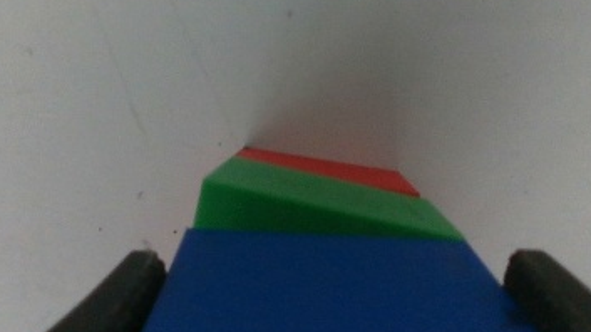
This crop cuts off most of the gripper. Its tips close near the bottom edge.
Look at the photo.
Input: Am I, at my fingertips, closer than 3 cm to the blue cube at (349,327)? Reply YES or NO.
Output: YES
